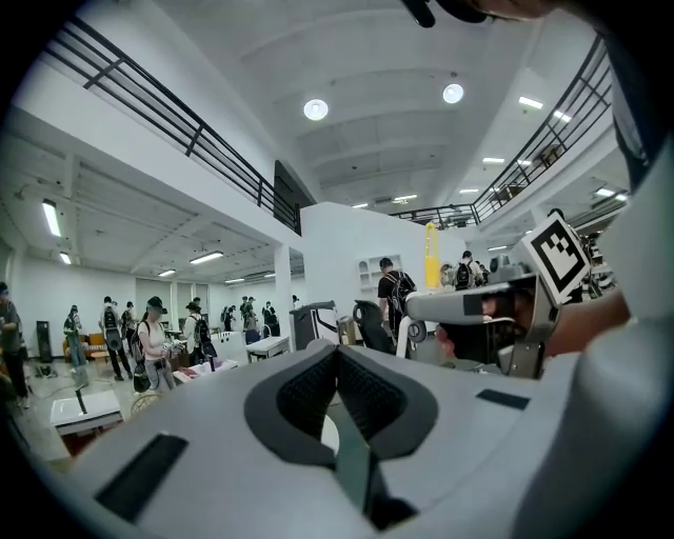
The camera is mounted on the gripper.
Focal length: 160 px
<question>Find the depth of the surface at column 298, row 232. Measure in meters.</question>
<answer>The camera is 4.207 m from the surface at column 298, row 232.</answer>
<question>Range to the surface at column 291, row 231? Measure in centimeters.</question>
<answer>It's roughly 353.6 cm from the lens.</answer>
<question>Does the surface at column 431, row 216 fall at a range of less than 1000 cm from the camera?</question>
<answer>Yes.</answer>
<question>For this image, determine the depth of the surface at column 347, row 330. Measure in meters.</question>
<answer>Close to 2.946 m.</answer>
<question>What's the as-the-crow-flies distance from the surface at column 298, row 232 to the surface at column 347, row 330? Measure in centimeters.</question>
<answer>Just about 281.1 cm.</answer>
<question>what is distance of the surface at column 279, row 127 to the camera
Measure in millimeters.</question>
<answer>I'd say 3246 mm.</answer>
